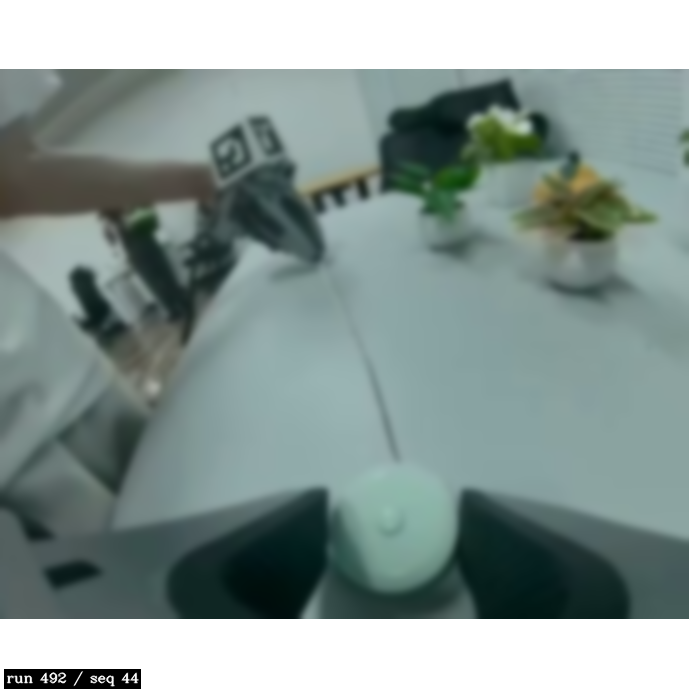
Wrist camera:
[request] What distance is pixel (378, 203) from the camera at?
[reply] About 62.1 centimeters.
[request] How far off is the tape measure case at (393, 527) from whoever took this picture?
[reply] The tape measure case at (393, 527) sits about 9.1 centimeters away.
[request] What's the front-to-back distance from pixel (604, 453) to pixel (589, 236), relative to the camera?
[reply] 5.6 centimeters more distance.
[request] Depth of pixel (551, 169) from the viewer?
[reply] Estimated at 51.6 centimeters.
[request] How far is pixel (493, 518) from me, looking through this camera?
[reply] 6.3 centimeters, roughly.
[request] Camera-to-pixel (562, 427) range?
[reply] Looks like 10.4 centimeters.
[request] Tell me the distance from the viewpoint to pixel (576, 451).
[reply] The camera is 9.3 centimeters from pixel (576, 451).
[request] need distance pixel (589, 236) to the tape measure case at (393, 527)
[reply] 21.5 centimeters or so.
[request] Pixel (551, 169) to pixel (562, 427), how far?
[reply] 74.9 centimeters
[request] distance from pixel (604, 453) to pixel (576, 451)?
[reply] Roughly 1.3 centimeters in a straight line.
